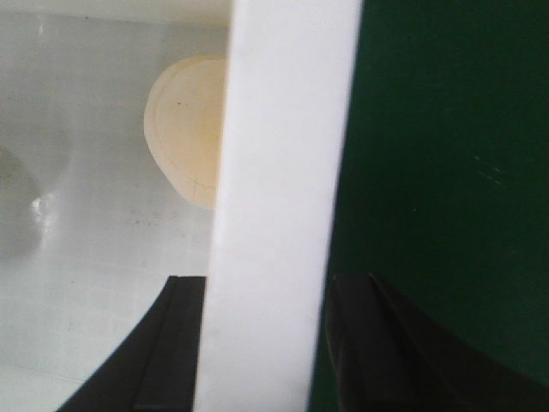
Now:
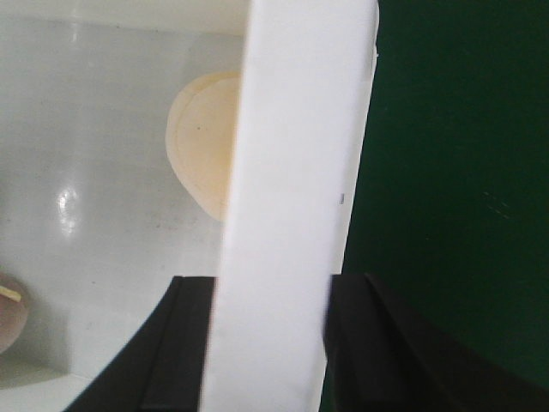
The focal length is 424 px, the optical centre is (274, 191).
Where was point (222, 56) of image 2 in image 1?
[190, 20]
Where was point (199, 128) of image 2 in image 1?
[167, 106]
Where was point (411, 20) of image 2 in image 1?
out of view
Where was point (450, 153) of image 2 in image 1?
[444, 119]
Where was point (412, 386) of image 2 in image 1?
on the gripper
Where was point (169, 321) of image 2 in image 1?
on the gripper
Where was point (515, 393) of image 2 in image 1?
on the gripper
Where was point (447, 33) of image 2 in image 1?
out of view
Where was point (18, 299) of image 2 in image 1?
out of view
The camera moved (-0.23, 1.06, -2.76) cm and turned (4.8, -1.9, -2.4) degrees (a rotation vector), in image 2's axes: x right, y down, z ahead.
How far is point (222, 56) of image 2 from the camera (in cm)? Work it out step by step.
Match in image 1: (190, 20)
Lens distortion: small
With the camera's turn undone = (190, 20) rotated by (-4.8, 1.9, 2.4) degrees = (213, 58)
Shift in x = 213 − 222 = -9 px, too small to triangulate
Depth by eye ≈ 30.5 cm
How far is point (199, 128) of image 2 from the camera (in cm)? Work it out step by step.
Match in image 1: (167, 106)
Lens distortion: small
With the camera's turn undone = (167, 106) rotated by (-4.8, 1.9, 2.4) degrees = (186, 139)
Shift in x = 186 − 199 = -13 px
Pixels from centre = 186 − 274 = -88 px
Depth = (focal length × move right − pixels from centre × move ahead) / shift = (424 × (-0.23) − (-88) × (-2.76)) / (-13) = (-97.52 − 242.88) / (-13) = -340.4 / (-13) = 26.2 cm
